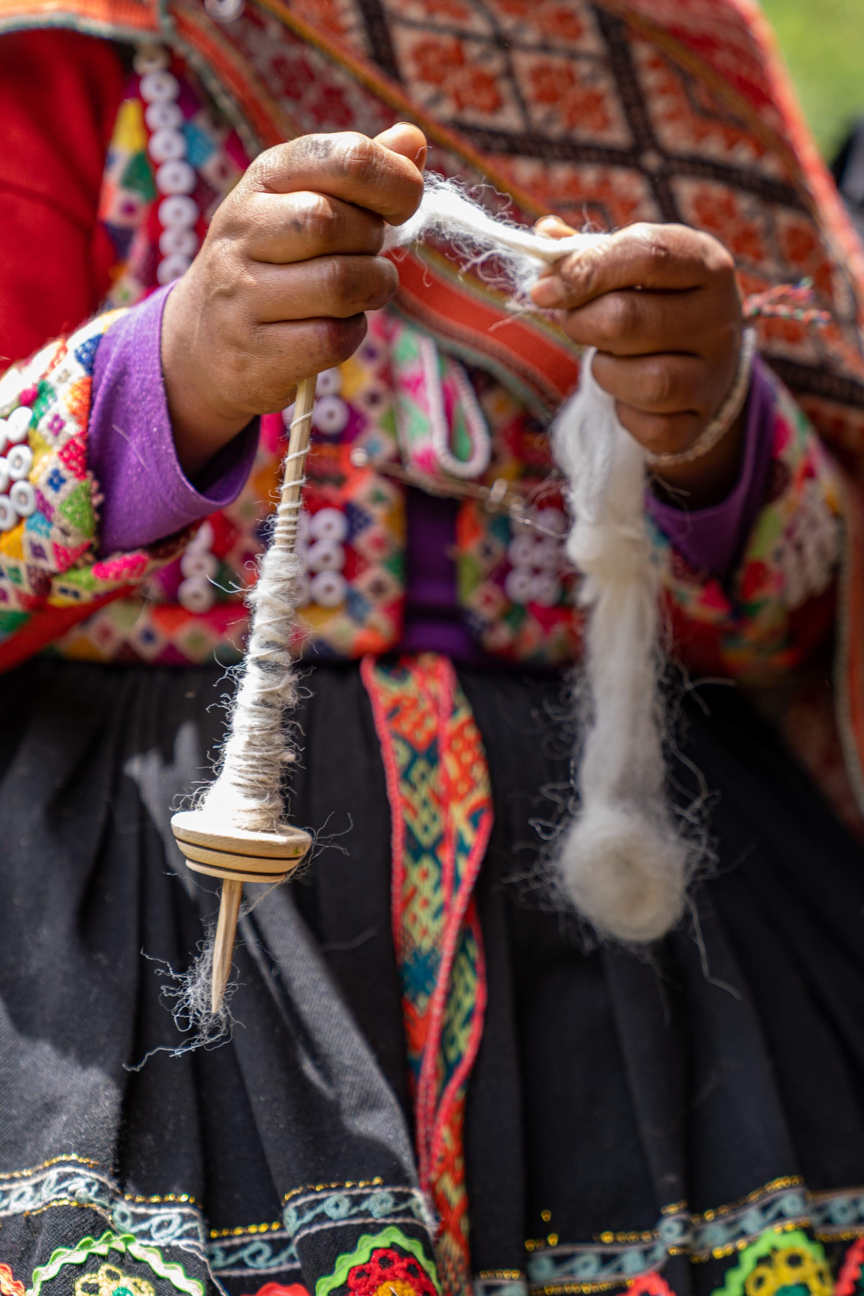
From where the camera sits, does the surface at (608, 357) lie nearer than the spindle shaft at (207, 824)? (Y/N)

N

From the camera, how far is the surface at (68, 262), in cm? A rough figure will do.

76 cm

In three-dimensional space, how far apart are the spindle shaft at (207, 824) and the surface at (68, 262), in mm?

320 mm

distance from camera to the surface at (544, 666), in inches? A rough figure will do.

33 in

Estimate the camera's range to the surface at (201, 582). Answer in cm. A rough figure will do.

77 cm

